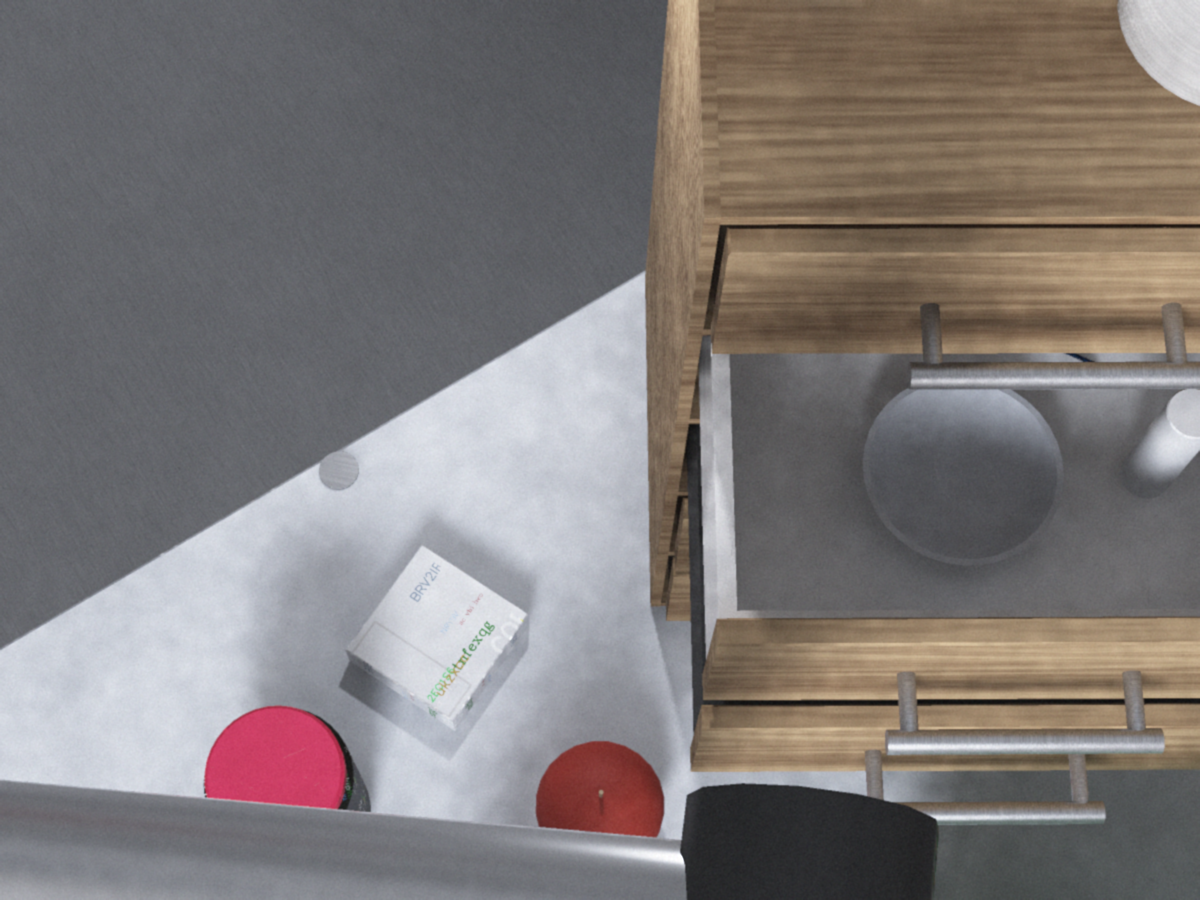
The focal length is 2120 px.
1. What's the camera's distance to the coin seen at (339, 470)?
~4.4 ft
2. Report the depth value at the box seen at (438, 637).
~4.2 ft
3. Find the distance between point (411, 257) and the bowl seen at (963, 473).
~4.1 ft
